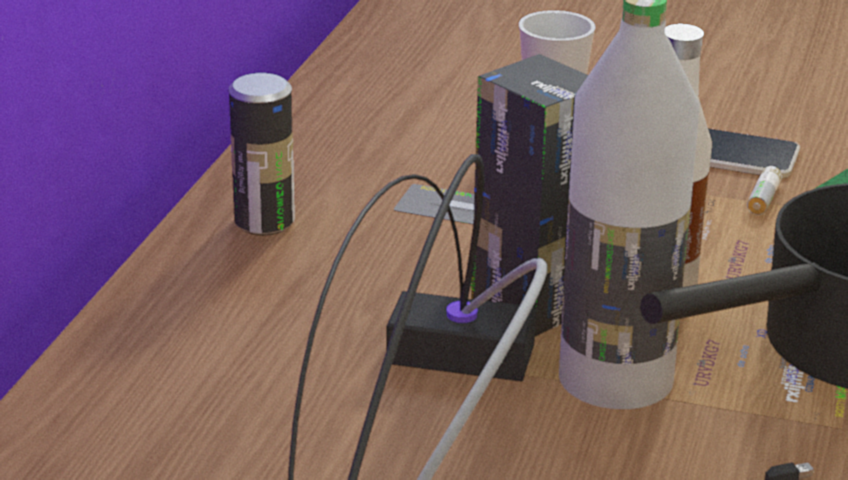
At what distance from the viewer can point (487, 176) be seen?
1450 millimetres

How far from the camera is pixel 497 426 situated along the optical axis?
136.4cm

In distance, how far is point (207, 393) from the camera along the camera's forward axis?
4.582ft

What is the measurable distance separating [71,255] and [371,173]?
29.4 centimetres

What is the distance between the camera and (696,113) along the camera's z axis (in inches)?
50.96

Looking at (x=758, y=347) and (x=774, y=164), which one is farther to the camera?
(x=774, y=164)

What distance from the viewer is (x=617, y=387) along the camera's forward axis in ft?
4.515

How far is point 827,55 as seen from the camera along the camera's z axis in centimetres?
197.4

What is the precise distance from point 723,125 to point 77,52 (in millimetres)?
647

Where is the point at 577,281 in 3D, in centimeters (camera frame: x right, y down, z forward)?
(11.2, 3.0, 135.4)

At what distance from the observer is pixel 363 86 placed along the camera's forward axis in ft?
6.195

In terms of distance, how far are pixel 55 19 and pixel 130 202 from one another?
0.248m

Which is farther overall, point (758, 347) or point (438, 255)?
point (438, 255)

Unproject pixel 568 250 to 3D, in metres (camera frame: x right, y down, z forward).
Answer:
(0.106, 0.008, 1.359)

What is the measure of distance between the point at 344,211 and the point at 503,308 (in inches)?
10.44

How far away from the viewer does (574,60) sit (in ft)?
5.704

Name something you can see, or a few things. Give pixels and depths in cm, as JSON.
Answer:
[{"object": "battery", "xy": [764, 190], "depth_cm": 166.0}, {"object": "plug", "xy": [789, 471], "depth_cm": 129.8}]

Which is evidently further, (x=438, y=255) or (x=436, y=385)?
(x=438, y=255)
